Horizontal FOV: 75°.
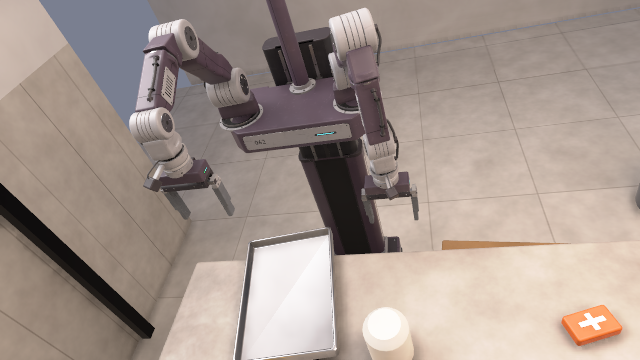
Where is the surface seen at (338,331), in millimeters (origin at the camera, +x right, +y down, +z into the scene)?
(46, 375, 1025)

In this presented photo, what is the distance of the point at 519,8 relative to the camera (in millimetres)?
3583

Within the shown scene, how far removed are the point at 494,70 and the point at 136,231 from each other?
2.877 m

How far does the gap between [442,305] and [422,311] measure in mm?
51

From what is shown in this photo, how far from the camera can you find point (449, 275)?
41.72 inches

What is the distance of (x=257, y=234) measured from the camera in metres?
2.664

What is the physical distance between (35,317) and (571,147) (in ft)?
9.666

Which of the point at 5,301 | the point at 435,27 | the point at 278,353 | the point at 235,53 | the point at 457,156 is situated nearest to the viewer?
the point at 278,353

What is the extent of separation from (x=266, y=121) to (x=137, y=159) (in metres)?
1.484

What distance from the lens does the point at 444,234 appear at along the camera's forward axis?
2.306 m

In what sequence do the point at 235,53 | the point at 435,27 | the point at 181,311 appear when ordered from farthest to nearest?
1. the point at 235,53
2. the point at 435,27
3. the point at 181,311

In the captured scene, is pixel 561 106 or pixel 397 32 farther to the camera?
pixel 397 32

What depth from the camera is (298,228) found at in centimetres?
261.3

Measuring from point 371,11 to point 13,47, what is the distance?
283.7 centimetres

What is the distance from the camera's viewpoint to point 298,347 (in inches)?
39.85

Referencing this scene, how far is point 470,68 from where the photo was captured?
342.8 cm

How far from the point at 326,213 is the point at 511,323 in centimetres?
100.8

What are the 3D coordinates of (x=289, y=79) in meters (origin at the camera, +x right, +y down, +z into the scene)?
(-0.102, -0.336, 1.387)

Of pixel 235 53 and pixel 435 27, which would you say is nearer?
pixel 435 27

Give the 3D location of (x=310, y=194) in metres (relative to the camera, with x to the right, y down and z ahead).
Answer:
(-0.064, 0.098, 2.811)

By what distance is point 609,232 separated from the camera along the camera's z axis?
81.45 inches

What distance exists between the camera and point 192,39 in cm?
97.0
